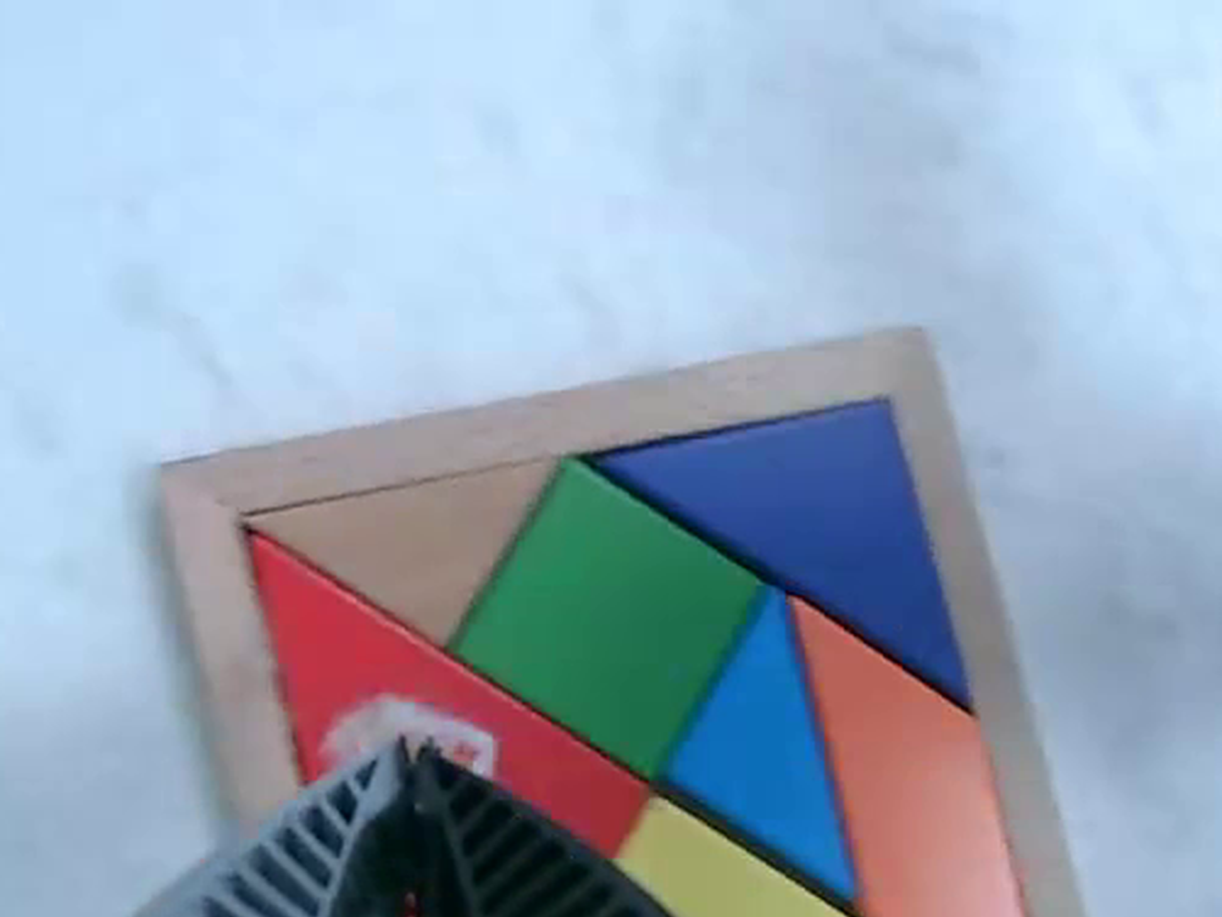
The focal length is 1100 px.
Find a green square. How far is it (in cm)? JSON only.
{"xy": [606, 620], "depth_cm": 16.0}
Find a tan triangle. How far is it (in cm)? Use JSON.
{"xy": [415, 547], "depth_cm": 15.9}
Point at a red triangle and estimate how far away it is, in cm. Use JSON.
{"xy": [345, 657], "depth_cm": 15.7}
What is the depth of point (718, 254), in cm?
18.0
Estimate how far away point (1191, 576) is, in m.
0.18
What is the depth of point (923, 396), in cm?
17.1
